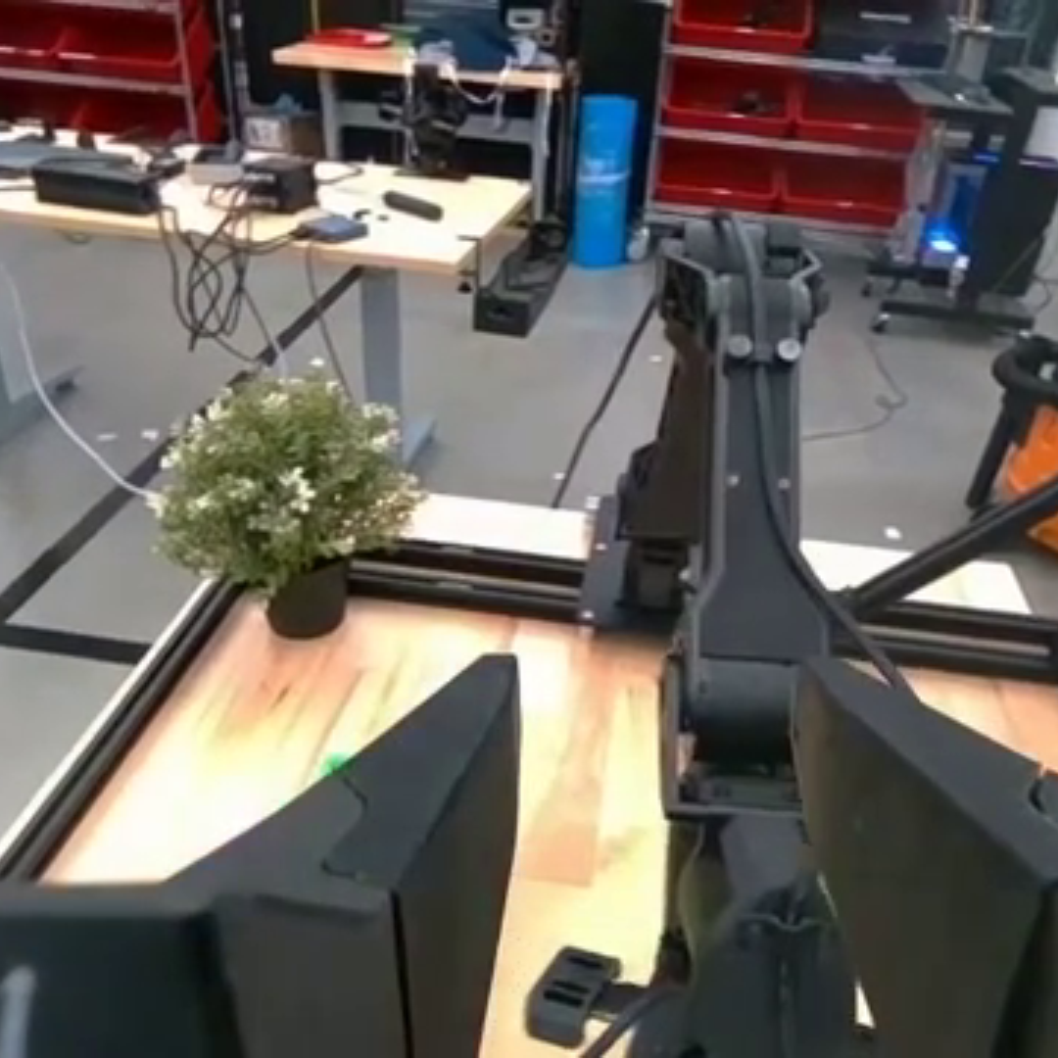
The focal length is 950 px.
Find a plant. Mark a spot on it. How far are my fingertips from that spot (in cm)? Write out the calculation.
Where the fingertips would meet: at (663, 703), depth ≈ 11.0 cm
Plant: at (289, 495), depth ≈ 68.0 cm
Ahead = object depth - fingertip depth = 68.0 - 11.0 = 57.0 cm
Right of the fingertips ≈ -21.4 cm
Down from the fingertips ≈ -4.9 cm
Straight-line distance = √(ahead² + right² + down²) = √(57.0² + (-21.4)² + (-4.9)²) = 61.1 cm
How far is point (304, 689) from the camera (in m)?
0.755
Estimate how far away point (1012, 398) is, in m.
2.674
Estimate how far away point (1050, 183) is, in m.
3.929
